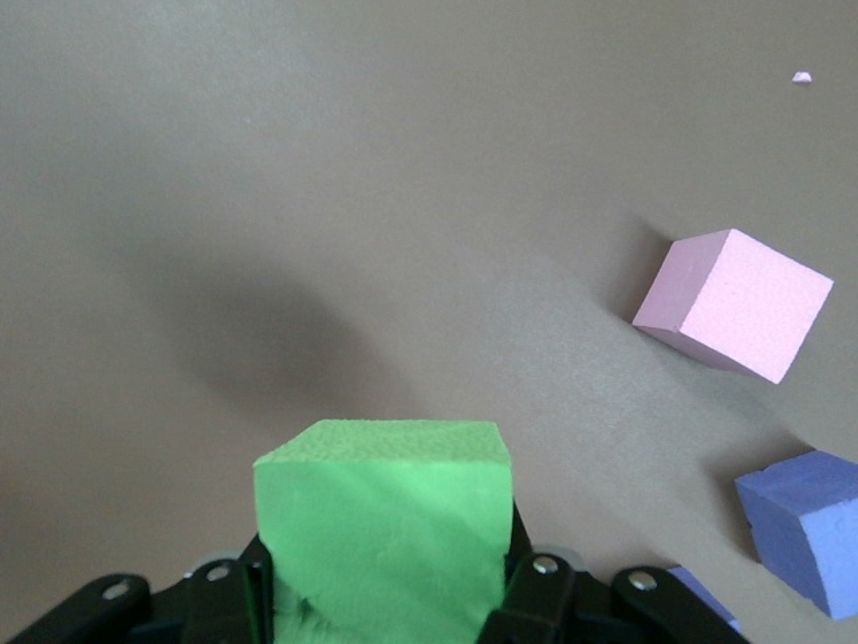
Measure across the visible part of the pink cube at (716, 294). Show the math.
True size ≈ 8.4 cm
Opposite edges: (662, 265), (803, 340)
Apparent size = √((803 - 662)² + (340 - 265)²) = 160 px
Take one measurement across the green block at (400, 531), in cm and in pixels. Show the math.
True size ≈ 5.7 cm
Opposite edges: (259, 531), (510, 531)
Apparent size = 510 - 259 = 251 px
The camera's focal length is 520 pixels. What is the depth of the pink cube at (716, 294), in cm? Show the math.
Depth = focal length · true size / apparent size = 520 · 8.4 / 160 = 27.3 cm
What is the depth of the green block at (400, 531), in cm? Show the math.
Depth = focal length · true size / apparent size = 520 · 5.7 / 251 = 11.8 cm
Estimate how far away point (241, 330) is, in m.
0.322
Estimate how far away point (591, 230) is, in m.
0.324
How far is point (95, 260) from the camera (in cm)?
32.0
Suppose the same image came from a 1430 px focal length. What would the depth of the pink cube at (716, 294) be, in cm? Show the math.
Depth = focal length · true size / apparent size = 1430 · 8.4 / 160 = 75.1 cm
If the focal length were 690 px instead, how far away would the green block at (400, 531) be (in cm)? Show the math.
Depth = focal length · true size / apparent size = 690 · 5.7 / 251 = 15.7 cm
